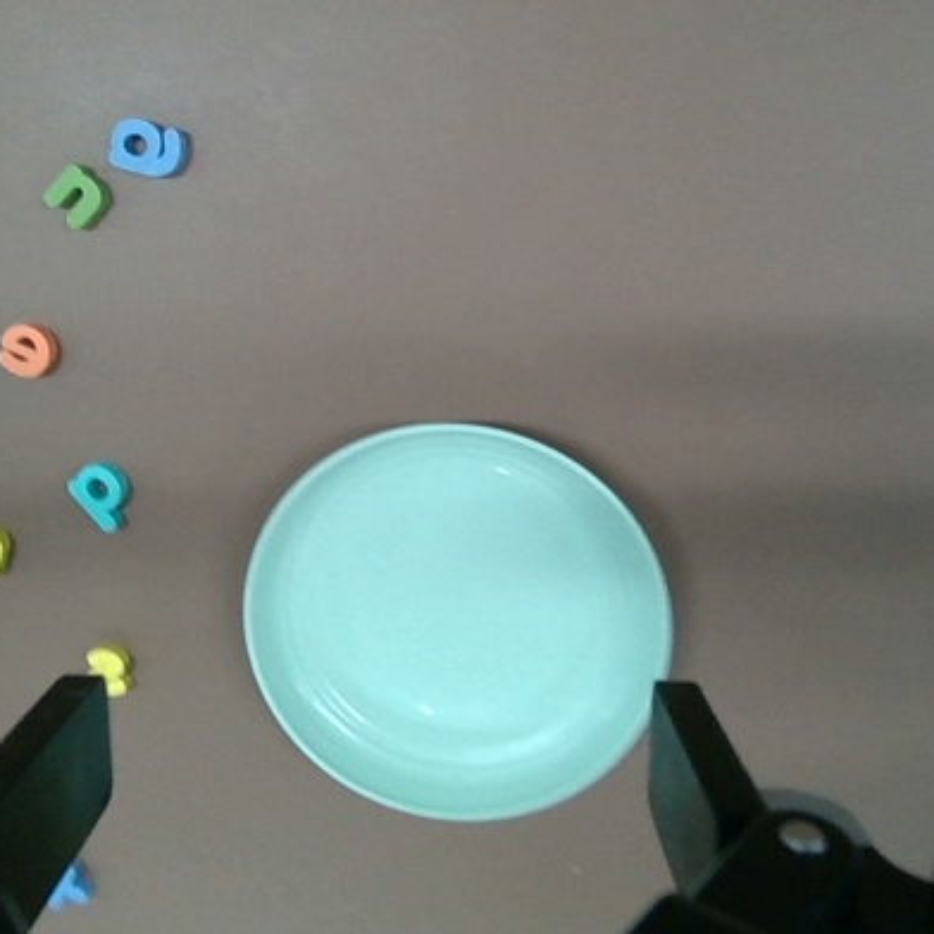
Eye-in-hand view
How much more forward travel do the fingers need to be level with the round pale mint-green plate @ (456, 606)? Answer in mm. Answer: 277 mm or so.
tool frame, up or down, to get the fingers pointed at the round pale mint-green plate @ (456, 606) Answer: It's down in the gripper's frame.
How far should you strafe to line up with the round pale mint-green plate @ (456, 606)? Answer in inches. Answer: About 0.7 in right.
